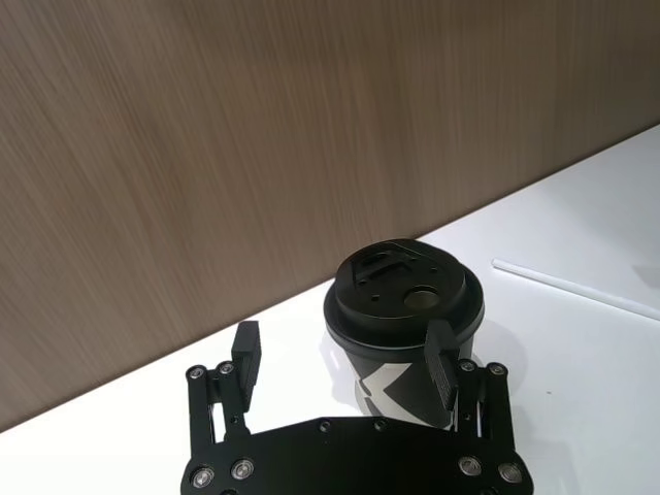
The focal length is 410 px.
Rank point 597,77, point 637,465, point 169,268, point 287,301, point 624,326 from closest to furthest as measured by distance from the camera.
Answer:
1. point 637,465
2. point 624,326
3. point 169,268
4. point 287,301
5. point 597,77

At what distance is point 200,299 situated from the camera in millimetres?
384

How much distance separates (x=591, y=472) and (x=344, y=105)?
0.324m

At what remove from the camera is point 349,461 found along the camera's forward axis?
0.361 feet

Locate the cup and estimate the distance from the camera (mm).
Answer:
[402, 294], 205 mm

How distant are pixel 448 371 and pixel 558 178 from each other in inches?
18.49

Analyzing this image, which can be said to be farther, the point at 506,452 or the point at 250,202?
the point at 250,202

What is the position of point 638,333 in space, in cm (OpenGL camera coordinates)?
(22.6, -6.1, -29.3)

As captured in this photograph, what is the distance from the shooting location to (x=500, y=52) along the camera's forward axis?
42.4cm

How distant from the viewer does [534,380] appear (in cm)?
27.1

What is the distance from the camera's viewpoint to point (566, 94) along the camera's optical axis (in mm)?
491

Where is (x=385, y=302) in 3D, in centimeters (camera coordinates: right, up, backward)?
(2.8, -2.7, -20.3)

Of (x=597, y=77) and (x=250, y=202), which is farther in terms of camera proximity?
(x=597, y=77)

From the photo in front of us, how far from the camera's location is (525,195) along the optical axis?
49.7 cm

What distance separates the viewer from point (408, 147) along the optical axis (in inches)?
16.60

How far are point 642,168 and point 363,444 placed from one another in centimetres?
58.1

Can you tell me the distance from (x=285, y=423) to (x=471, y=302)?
0.556 ft

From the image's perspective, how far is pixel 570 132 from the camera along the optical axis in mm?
523
